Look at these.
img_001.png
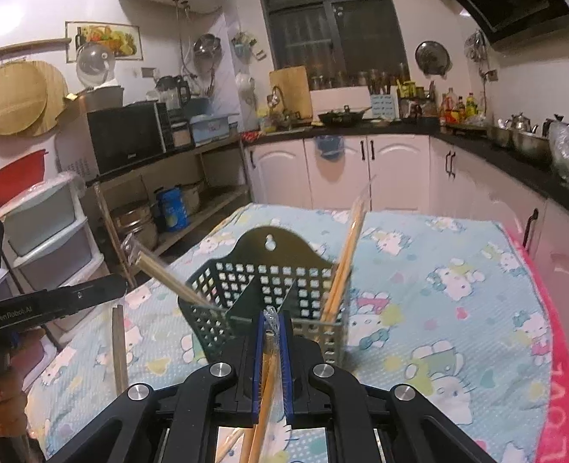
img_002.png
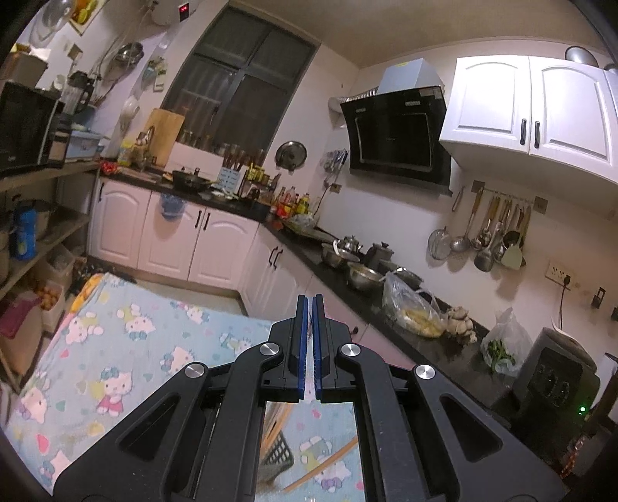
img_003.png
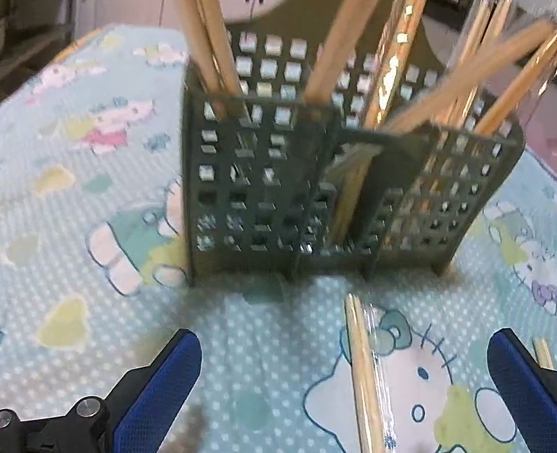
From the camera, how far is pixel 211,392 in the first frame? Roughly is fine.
0.06 m

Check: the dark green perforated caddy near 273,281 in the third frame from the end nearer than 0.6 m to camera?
yes

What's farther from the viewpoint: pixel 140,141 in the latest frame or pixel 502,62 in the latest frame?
pixel 140,141 in the latest frame

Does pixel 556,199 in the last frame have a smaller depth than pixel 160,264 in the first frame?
no

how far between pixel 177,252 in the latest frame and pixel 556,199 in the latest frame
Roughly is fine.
0.45 m

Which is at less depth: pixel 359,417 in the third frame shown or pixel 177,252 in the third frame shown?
pixel 359,417 in the third frame shown

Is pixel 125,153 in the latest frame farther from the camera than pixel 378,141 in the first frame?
no

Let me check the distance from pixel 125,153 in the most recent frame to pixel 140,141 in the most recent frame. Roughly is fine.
0.02 m

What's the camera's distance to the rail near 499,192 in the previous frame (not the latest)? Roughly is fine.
0.86 m

